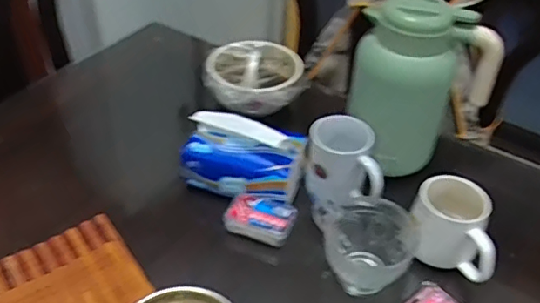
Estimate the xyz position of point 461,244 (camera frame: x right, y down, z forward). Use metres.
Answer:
(0.232, 0.113, 0.654)

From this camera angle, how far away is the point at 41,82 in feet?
3.875

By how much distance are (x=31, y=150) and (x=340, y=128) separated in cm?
76.3

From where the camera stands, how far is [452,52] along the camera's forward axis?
0.723 metres

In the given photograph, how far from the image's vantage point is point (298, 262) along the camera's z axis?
2.453 ft

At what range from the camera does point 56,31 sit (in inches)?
47.05

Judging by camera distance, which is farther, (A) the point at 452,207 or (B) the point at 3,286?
(A) the point at 452,207

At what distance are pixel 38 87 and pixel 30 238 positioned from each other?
0.337 m

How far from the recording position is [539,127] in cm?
202.8

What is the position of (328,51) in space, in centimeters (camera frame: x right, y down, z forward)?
(13.8, -23.4, 126.6)

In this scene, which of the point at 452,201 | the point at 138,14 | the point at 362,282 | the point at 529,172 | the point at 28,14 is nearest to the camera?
the point at 362,282

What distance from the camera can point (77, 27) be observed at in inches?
63.08

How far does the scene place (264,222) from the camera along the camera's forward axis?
0.707m

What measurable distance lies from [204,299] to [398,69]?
1.324 ft

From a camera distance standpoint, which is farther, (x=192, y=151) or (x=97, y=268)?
(x=192, y=151)

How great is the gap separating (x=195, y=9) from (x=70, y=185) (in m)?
0.925

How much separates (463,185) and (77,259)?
494 millimetres

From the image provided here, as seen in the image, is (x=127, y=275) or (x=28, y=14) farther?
(x=28, y=14)

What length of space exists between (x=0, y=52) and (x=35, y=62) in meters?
0.071

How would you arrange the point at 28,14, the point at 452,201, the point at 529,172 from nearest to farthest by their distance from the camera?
the point at 452,201 → the point at 529,172 → the point at 28,14

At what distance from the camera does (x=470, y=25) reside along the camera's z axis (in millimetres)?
703

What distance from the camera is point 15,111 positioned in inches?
45.61

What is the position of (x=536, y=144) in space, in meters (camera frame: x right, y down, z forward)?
(1.057, -0.026, 2.140)
